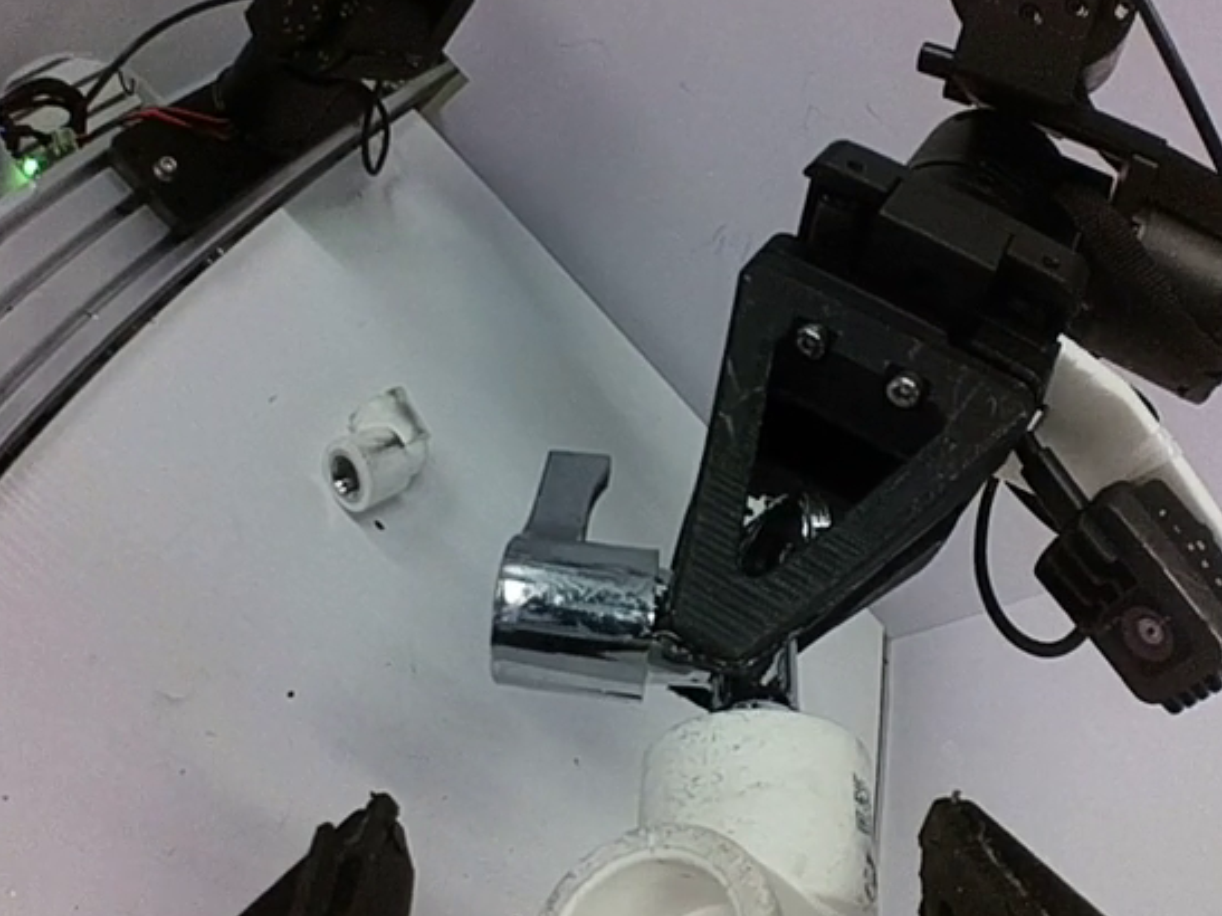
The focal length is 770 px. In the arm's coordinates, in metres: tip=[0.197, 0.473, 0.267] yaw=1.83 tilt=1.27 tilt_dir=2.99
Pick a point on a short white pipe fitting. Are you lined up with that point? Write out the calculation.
Short white pipe fitting: at (738, 899)
Spot straight below the gripper: (677, 851)
Error right in the image ≈ -0.003 m
Error up in the image ≈ -0.007 m
Image right, in the arm's axes = (cos(yaw), sin(yaw)) = (cos(1.83), sin(1.83)) = (-0.256, 0.967)
Image up, in the arm's axes = (-sin(yaw), cos(yaw)) = (-0.967, -0.256)
Move = error right × image right + error up × image up = -0.003 × (-0.256, 0.967) + (-0.007) × (-0.967, -0.256) = (0.008, -0.001) m
Goal = tip + move = (0.197, 0.473) + (0.008, -0.001) = (0.205, 0.472) m
Length of the move = √(0.008² + (-0.001)²) = 0.008 m
Lined up (within 0.02 m)? 0.008 < 0.02, so yes
